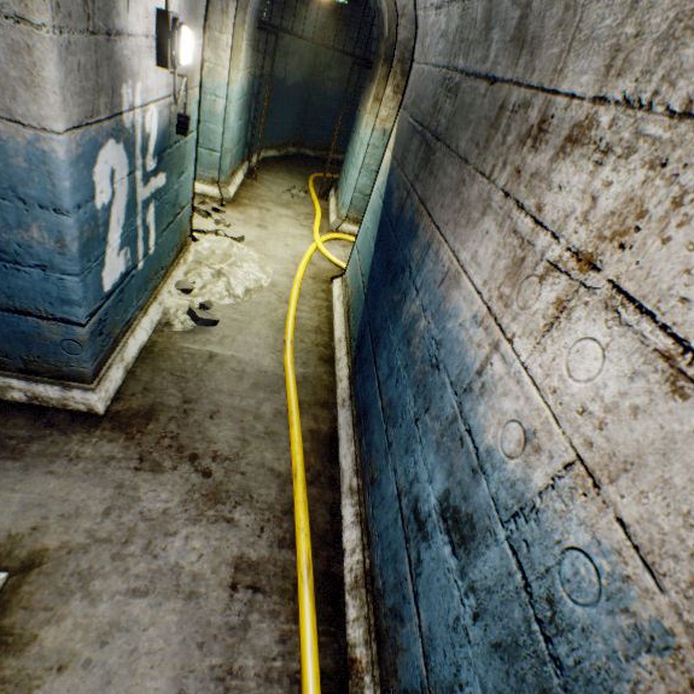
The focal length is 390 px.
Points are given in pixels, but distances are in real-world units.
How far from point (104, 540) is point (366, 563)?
51.4 inches

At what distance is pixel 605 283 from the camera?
0.94m

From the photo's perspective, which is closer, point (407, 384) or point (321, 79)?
point (407, 384)

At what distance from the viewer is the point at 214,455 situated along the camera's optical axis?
2.42m

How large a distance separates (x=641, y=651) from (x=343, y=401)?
2.36 m

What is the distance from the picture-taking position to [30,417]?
2.26 meters

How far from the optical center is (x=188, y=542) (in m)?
2.01

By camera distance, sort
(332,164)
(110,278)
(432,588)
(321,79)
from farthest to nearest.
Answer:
(332,164), (321,79), (110,278), (432,588)

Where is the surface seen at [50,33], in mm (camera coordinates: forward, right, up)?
(1317, -1045, 1107)

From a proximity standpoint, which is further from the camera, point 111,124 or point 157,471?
point 157,471

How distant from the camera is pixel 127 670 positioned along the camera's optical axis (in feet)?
5.19

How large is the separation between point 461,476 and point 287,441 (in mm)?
1542

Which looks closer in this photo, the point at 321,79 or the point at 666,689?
the point at 666,689

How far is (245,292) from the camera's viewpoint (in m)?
3.85

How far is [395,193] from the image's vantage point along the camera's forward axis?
117 inches

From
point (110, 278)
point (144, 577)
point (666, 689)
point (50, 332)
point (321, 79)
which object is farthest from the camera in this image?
point (321, 79)

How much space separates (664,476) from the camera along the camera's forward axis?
736mm

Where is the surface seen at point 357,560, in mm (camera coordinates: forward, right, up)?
(2085, 57, -1132)

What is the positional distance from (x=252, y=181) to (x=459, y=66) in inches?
203

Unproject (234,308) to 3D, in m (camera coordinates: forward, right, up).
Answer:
(3.65, -1.07, 0.37)

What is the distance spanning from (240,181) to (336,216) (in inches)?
68.2

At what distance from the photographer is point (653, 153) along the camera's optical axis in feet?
2.85

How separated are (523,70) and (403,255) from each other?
3.83 ft
